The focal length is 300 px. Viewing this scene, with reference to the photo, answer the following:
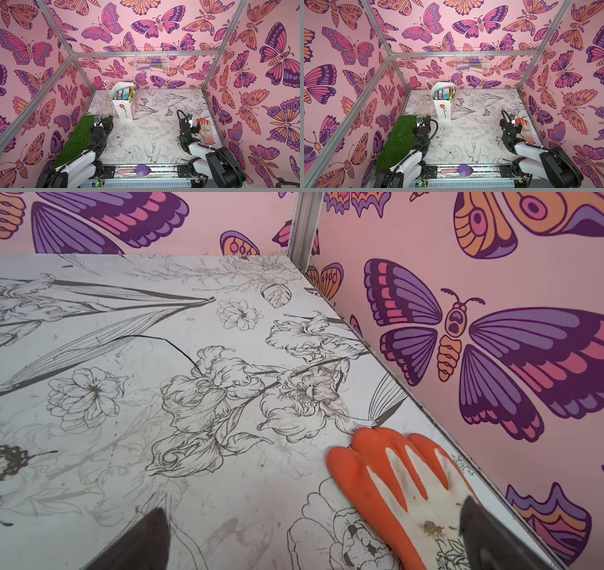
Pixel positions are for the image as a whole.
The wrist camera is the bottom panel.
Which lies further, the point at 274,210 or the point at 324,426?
the point at 274,210

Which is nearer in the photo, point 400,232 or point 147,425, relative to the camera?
point 147,425

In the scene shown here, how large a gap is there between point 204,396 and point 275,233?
0.379 meters

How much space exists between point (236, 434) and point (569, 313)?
0.297 m

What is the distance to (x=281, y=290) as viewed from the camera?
0.439m

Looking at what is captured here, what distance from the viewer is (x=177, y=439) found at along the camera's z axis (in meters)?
0.237

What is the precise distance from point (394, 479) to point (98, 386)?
0.821 feet

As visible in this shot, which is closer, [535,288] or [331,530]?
[331,530]

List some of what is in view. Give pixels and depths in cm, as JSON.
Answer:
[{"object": "orange glove", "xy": [403, 508], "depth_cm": 21.8}]

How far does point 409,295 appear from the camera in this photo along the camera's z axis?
38.1 centimetres

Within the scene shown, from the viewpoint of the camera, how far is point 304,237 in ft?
1.780

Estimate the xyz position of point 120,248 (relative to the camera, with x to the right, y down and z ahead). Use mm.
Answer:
(-270, -186, 442)

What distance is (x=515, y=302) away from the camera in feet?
0.894

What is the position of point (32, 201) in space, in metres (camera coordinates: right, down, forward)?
(-0.334, -0.210, 0.367)

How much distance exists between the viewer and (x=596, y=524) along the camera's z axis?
0.852 feet

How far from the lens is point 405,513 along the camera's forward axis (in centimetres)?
21.6

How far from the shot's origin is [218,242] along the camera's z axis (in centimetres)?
49.9

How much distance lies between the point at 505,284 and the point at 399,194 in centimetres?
17.5
